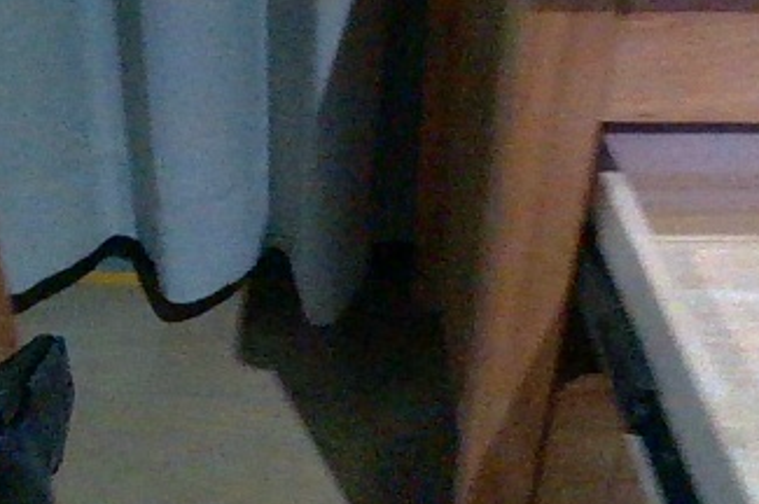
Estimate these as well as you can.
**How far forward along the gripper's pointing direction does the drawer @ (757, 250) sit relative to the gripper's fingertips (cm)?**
About 21.2 centimetres.

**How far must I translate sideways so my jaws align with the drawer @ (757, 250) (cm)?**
Right: 14.4 centimetres.

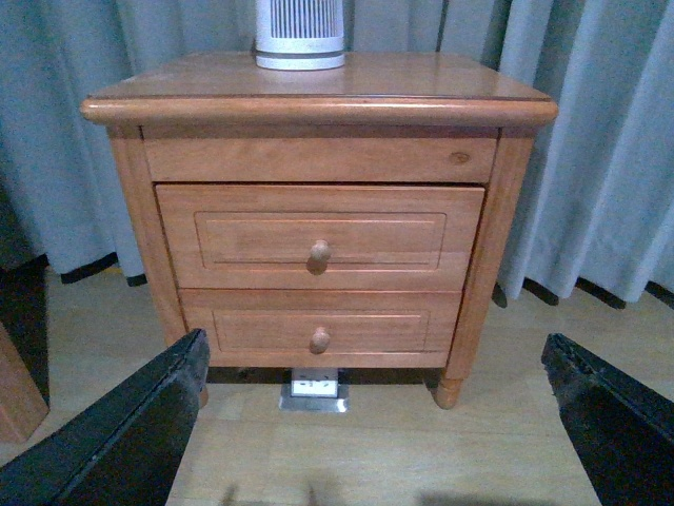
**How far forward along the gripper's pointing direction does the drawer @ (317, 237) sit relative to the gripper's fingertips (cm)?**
About 36.0 centimetres.

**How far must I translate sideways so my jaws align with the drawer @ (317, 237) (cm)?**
Left: 3.0 centimetres.

